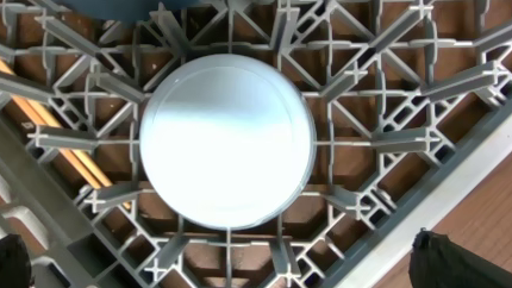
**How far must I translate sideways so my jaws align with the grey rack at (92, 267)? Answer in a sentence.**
To line the gripper up with the grey rack at (92, 267), it needs to move 3.3 inches left.

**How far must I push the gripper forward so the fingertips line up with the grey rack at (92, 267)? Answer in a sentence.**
The along-axis distance from the fingertips to the grey rack at (92, 267) works out to 5.2 inches.

